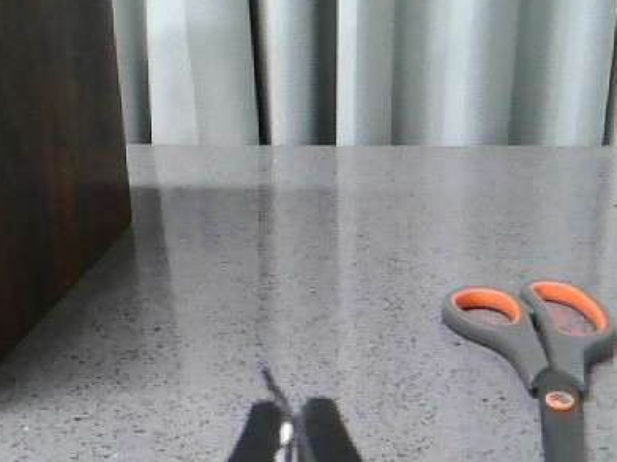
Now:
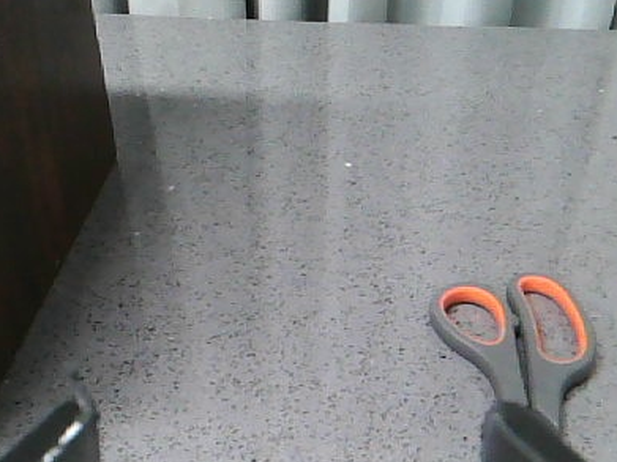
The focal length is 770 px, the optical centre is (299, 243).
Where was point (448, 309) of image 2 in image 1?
[461, 307]
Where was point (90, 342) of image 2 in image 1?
[93, 338]
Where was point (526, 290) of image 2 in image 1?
[540, 294]
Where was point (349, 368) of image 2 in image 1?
[360, 352]
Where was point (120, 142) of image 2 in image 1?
[136, 215]
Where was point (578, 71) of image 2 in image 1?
[575, 168]
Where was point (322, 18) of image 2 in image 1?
[331, 143]
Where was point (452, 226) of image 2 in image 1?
[461, 260]
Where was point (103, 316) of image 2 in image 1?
[107, 321]
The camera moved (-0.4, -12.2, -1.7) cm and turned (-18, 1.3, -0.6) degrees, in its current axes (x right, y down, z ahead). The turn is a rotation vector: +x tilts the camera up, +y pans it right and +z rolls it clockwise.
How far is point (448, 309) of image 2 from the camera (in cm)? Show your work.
Same point in image 1: (461, 307)
Lens distortion: small
Without the rotation = (461, 307) rotated by (18, -1.3, 0.6) degrees = (447, 64)
Shift in y = 64 - 309 = -245 px
Pixels from centre = 64 - 243 = -179 px
Depth = (focal length * move down - pixels from centre * move ahead) / shift = (770 * (-12.2) - (-179) * (-1.7)) / (-245) = (-9394 - 304.3) / (-245) = -9698.3 / (-245) = 39.6 cm
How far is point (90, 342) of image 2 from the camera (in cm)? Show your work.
Same point in image 1: (93, 338)
Lens distortion: small
Without the rotation = (93, 338) rotated by (18, -1.3, 0.6) degrees = (72, 91)
Shift in y = 91 - 342 = -251 px
Pixels from centre = 91 - 243 = -152 px
Depth = (focal length * move down - pixels from centre * move ahead) / shift = (770 * (-12.2) - (-152) * (-1.7)) / (-251) = (-9394 - 258.4) / (-251) = -9652.4 / (-251) = 38.5 cm
